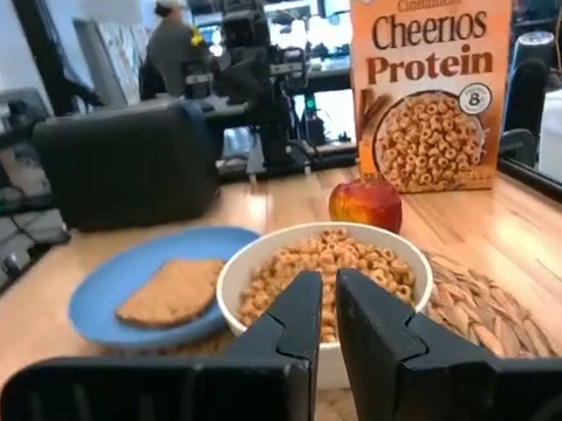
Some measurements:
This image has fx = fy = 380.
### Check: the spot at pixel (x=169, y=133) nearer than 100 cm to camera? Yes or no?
yes

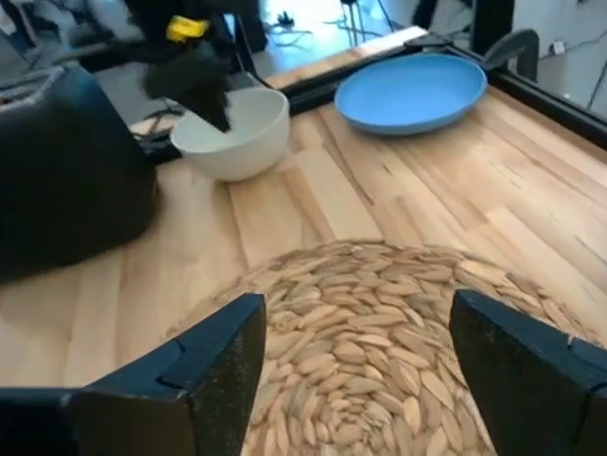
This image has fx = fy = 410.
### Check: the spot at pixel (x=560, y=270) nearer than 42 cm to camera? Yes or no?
yes

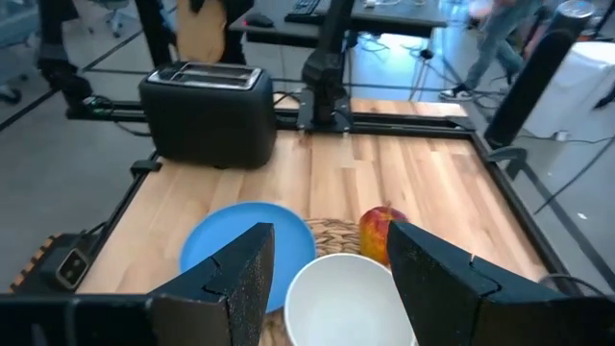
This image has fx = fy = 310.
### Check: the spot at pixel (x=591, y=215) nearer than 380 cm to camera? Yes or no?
yes

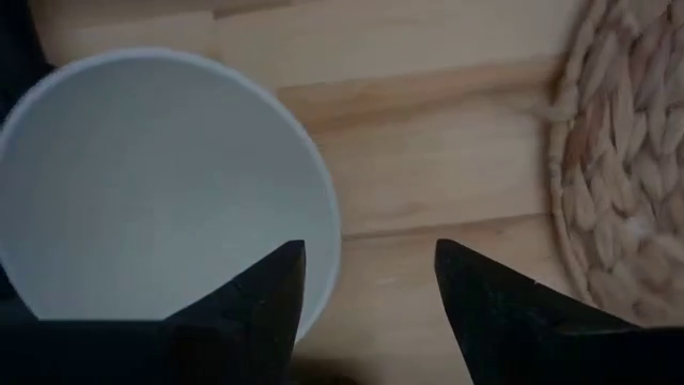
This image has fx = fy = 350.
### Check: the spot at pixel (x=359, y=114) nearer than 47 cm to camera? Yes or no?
yes

